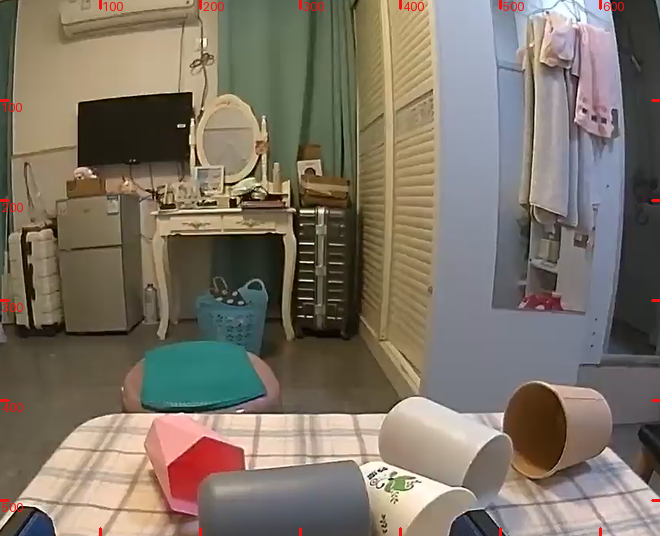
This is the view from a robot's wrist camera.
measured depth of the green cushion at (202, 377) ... 0.734 m.
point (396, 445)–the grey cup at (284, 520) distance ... 0.152 m.
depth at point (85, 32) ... 2.635 m.
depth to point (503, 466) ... 0.357 m.
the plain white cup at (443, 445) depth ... 0.346 m.
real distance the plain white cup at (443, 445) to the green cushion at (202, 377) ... 0.487 m.
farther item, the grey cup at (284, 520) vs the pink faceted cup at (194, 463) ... The pink faceted cup.
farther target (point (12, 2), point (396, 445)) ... Point (12, 2).
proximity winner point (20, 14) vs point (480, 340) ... Point (480, 340).
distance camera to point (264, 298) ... 2.262 m.
